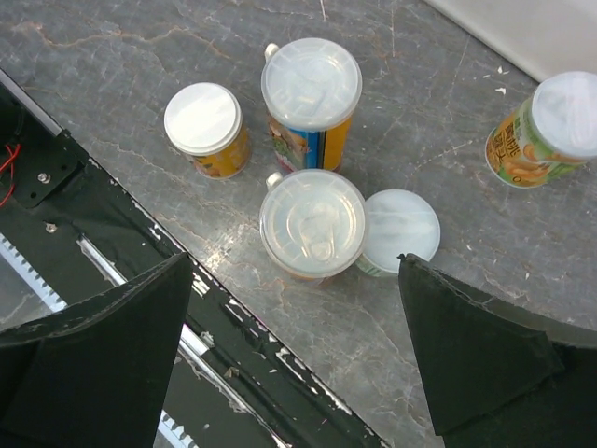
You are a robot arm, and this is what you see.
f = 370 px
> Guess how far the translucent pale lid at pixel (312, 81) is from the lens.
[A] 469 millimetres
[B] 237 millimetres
[B] 237 millimetres
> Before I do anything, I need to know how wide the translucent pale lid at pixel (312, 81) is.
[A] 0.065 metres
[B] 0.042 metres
[A] 0.065 metres
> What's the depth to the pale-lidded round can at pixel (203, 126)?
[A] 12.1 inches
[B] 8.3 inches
[A] 12.1 inches
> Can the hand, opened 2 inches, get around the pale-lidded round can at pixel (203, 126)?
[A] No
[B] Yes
[A] No
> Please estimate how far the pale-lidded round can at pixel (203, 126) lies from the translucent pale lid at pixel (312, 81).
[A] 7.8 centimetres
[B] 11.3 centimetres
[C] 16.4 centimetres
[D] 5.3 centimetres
[B] 11.3 centimetres
